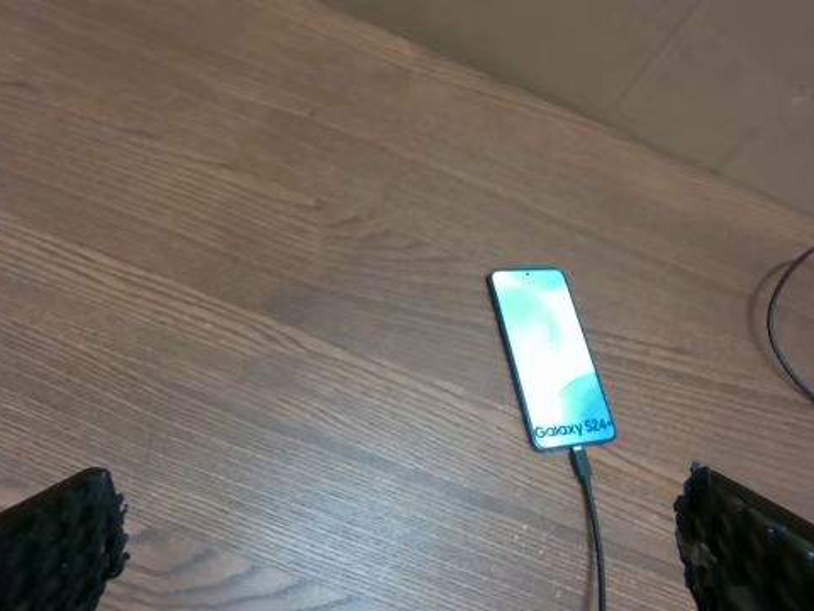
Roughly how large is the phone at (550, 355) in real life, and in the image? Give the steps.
Real span ≈ 15.3 cm
Edge pixels: (527, 271), (576, 445)
Span in pixels = √((576 − 527)² + (445 − 271)²) = 181 px
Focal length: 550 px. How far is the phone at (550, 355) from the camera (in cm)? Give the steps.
Distance = focal length × real span / span in pixels = 550 × 15.3 / 181 = 46.5 cm
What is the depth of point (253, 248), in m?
0.44
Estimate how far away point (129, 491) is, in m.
0.35
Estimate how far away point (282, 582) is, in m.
0.34
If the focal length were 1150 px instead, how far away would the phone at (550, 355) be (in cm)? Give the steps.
Distance = focal length × real span / span in pixels = 1150 × 15.3 / 181 = 97.2 cm
